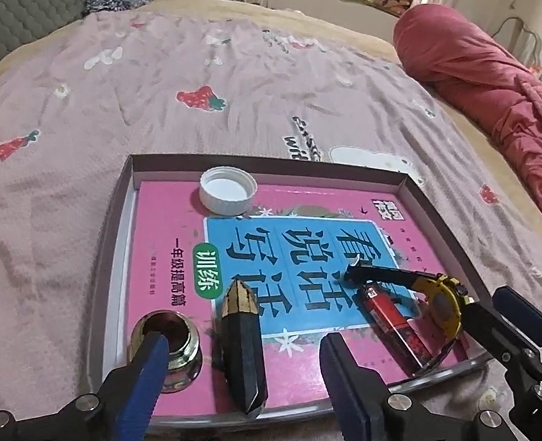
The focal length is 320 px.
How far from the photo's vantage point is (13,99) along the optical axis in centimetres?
34.0

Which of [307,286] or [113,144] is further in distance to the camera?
[113,144]

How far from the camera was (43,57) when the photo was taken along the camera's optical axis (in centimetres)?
44.9

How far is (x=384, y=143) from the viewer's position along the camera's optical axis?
0.483 m

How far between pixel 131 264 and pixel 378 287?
0.187 m

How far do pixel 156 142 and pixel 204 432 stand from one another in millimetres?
298

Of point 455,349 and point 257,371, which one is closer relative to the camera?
point 257,371

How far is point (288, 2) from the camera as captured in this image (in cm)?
230.8

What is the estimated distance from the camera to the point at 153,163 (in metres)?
0.278

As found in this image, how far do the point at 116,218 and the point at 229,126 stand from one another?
223 mm

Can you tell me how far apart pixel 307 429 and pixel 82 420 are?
0.147 m

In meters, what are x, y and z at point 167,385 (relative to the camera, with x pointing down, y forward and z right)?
(0.089, 0.152, -0.056)

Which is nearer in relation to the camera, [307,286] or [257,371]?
[257,371]

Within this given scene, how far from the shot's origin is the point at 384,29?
251.4 cm

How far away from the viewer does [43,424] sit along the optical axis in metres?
0.055

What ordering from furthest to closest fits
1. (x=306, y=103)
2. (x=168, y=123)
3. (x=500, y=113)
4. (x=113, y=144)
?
(x=500, y=113) → (x=306, y=103) → (x=168, y=123) → (x=113, y=144)

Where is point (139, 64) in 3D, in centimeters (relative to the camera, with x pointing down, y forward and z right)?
(-27.8, 48.2, -21.9)

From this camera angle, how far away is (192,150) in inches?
13.65

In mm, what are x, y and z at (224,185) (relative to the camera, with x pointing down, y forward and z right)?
(-32, 289, -42)

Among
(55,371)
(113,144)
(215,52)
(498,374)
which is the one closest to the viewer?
(55,371)

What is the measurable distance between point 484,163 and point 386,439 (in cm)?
72.4

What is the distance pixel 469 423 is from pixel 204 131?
1.242 feet

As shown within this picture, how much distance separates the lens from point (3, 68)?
0.430 meters
